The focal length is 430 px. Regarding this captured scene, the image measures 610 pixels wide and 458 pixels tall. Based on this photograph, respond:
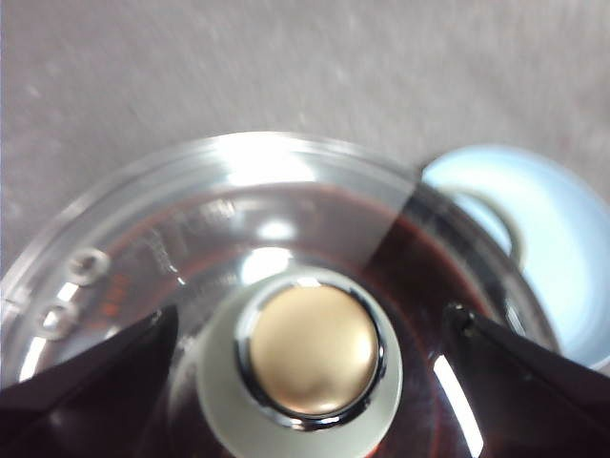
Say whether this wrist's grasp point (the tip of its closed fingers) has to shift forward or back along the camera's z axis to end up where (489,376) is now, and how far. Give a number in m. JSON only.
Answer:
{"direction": "back", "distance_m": 0.019}

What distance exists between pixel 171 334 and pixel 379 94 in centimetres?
38.5

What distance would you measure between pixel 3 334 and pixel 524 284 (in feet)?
0.763

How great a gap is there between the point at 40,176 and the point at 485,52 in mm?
475

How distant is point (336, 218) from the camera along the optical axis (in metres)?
0.242

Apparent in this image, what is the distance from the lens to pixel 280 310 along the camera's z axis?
0.440ft

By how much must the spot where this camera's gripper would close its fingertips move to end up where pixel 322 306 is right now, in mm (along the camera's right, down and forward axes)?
(2, -5, 13)

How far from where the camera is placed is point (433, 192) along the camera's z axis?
0.231 meters

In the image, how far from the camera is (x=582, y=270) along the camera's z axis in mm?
382

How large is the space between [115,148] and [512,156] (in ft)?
1.177

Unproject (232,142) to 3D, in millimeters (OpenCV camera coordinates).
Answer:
(-42, -45, 224)

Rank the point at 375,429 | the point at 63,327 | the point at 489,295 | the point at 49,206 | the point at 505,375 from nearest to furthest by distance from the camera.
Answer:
the point at 505,375
the point at 375,429
the point at 63,327
the point at 489,295
the point at 49,206

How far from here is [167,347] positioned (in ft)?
0.384

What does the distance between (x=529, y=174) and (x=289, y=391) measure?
0.366 meters

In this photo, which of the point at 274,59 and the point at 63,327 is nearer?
the point at 63,327

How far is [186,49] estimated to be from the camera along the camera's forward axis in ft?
1.452

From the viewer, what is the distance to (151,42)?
1.442 ft

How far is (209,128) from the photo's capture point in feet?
1.308

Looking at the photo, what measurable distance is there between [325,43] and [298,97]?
88 millimetres

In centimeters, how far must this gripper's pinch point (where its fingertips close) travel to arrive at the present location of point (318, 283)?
2.1

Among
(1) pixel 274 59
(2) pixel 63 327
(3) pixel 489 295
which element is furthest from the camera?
(1) pixel 274 59

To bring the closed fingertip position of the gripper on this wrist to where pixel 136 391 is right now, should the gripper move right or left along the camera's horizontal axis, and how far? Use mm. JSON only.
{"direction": "left", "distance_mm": 42}

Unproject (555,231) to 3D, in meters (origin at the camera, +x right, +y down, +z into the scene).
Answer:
(0.221, 0.001, 0.396)

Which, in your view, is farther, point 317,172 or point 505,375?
point 317,172

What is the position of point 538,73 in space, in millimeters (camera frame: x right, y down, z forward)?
(257, -177, 495)

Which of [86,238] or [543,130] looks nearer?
[86,238]

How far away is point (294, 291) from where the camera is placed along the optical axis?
13.8cm
